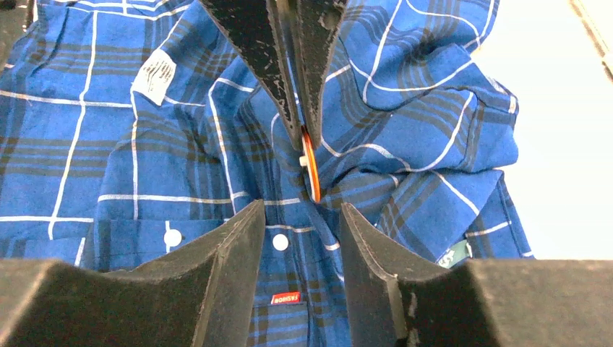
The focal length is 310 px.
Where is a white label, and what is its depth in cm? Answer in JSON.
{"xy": [156, 72], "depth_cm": 27.3}
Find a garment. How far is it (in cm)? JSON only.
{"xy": [126, 169], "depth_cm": 24.0}
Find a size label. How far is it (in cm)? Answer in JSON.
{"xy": [284, 298], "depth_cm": 23.2}
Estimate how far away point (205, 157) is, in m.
0.278
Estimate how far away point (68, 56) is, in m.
0.296
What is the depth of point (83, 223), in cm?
24.8
